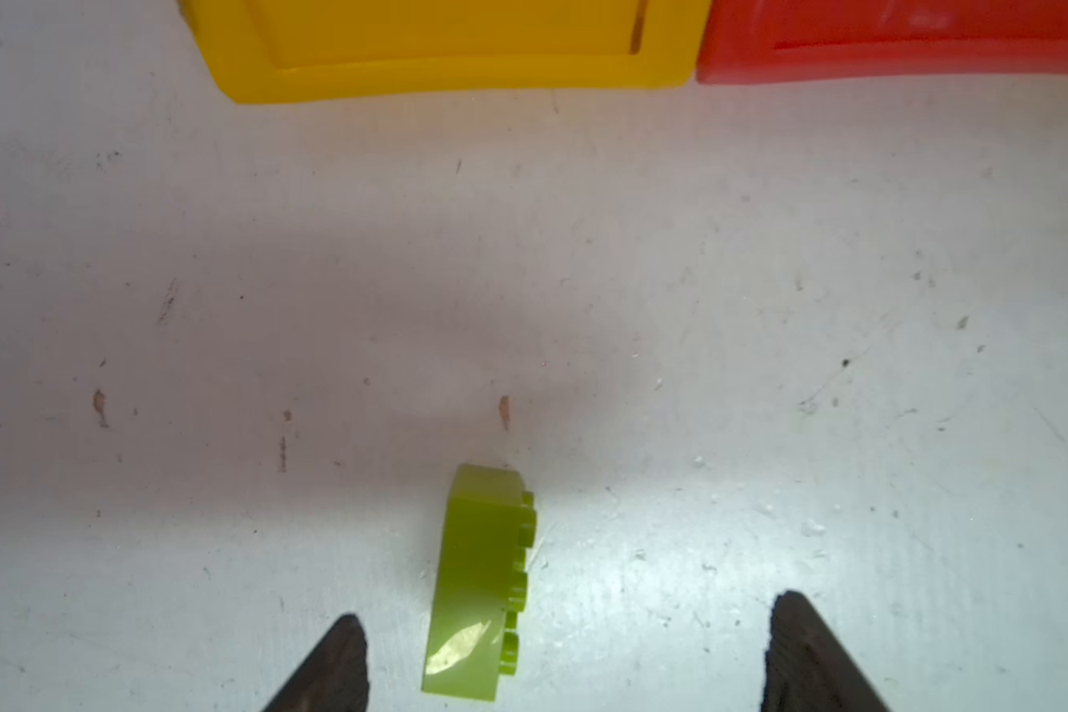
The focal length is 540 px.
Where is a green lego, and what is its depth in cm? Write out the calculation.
Location: (490, 512)
Edges: (437, 577), (527, 590)
Size in the image = sqrt((527 - 437)^2 + (590 - 577)^2) = 91 px
Physical size ≈ 2.3 cm
Depth = focal length * physical size / size in the image = 540 * 2.3 / 91 = 13.6 cm
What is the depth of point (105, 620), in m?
0.165
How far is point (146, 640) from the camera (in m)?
0.165
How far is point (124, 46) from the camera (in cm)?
16.2
